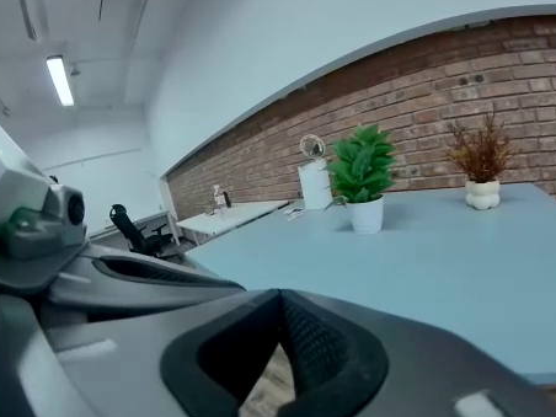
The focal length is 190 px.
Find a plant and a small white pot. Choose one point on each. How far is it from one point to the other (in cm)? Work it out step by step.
Plant: at (361, 176), depth ≈ 42.7 cm
Small white pot: at (367, 215), depth ≈ 45.1 cm
Offset across the image ≈ 10.1 cm
Depth offset = 45.1 − 42.7 = 2.4 cm
Total distance = √(offset across the image² + depth offset²) = √(10.1² + 2.4²) = 10.4 cm
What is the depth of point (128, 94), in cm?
248.1
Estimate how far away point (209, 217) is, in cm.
135.3
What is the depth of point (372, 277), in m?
0.305
